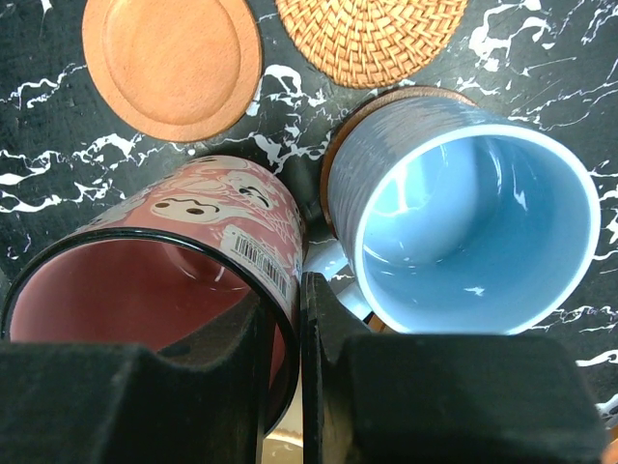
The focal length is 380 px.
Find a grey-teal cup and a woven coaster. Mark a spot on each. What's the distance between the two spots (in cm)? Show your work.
Grey-teal cup: at (466, 215), depth ≈ 21.5 cm
Woven coaster: at (365, 43), depth ≈ 19.5 cm
Offset across the image ≈ 10.7 cm
Depth offset = 21.5 - 19.5 = 2.0 cm
Total distance = √(offset across the image² + depth offset²) = √(10.7² + 2.0²) = 10.9 cm
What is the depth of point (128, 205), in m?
0.123
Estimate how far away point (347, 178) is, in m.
0.168
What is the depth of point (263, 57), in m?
0.201
